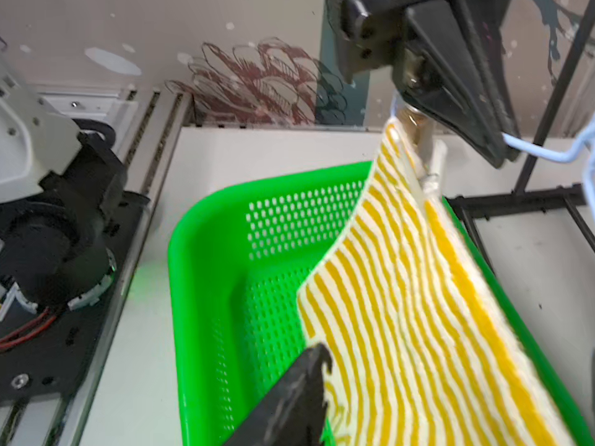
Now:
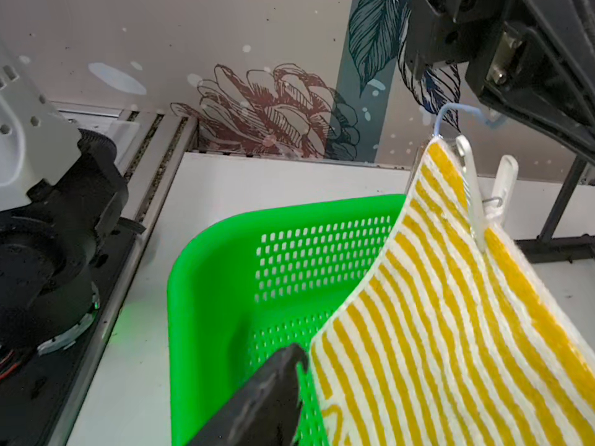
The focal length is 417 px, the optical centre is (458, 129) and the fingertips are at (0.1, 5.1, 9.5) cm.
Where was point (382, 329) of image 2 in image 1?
[354, 281]
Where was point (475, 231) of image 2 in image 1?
[418, 202]
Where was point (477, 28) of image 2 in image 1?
[389, 43]
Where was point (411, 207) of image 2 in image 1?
[374, 178]
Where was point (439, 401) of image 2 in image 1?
[395, 338]
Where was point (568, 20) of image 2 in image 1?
[453, 41]
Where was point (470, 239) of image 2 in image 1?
[417, 207]
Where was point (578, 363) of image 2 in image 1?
[480, 308]
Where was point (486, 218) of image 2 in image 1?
[425, 192]
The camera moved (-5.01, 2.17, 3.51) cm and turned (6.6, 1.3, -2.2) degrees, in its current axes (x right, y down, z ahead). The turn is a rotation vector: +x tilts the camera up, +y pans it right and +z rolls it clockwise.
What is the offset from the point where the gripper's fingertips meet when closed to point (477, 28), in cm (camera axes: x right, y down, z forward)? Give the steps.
Match in image 1: (389, 43)
Lens distortion: small
Without the rotation = (389, 43) rotated by (-6.6, -1.3, 2.2) degrees = (383, 89)
Disparity in x = 383 - 477 = -94 px
Pixels from centre = 383 - 458 = -75 px
Depth = (focal length · move right - pixels from centre · move ahead) / disparity = (417 · (-5.01) - (-75) · 3.51) / (-94) = (-2089.17 - (-263.25)) / (-94) = -1825.92 / (-94) = 19.4 cm
Right of the camera ≈ 0.9 cm
Down from the camera ≈ -4.4 cm
From the fingertips = (right, down, depth) - fingertips = (0.9, -4.4, 19.4) - (0.1, 5.1, 9.5) = (0.8, -9.5, 9.9) cm
Is that point where the fingertips would close? no
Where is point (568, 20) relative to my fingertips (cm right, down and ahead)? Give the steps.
Match in image 1: (453, 41)
Lens distortion: small
Without the rotation = (453, 41) rotated by (-6.6, -1.3, 2.2) degrees = (446, 90)
Disparity in x = 446 - 568 = -122 px
Pixels from centre = 446 - 458 = -12 px
Depth = (focal length · move right - pixels from centre · move ahead) / disparity = (417 · (-5.01) - (-12) · 3.51) / (-122) = (-2089.17 - (-42.12)) / (-122) = -2047.05 / (-122) = 16.8 cm
Right of the camera ≈ 4.4 cm
Down from the camera ≈ -4.1 cm
From the fingertips = (right, down, depth) - fingertips = (4.4, -4.1, 16.8) - (0.1, 5.1, 9.5) = (4.3, -9.2, 7.3) cm
Is that point where the fingertips would close? no
